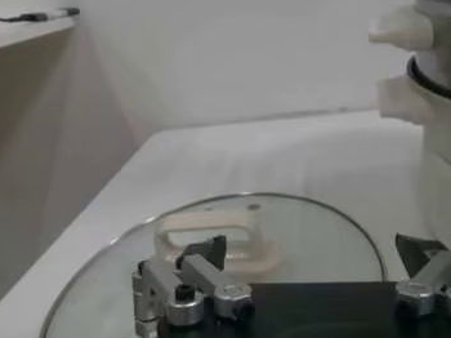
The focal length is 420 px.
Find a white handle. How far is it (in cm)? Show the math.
Location: (402, 30)
Edges: (369, 29), (432, 29)
Apparent span = 432 - 369 = 63 px
Actual span ~ 4.7 cm
Depth = focal length * actual span / apparent span = 420 * 4.7 / 63 = 31.3 cm
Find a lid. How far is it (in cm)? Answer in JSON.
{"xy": [295, 241], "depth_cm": 40.1}
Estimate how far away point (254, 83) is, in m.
0.70
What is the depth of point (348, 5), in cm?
64.2
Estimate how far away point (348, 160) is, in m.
0.55
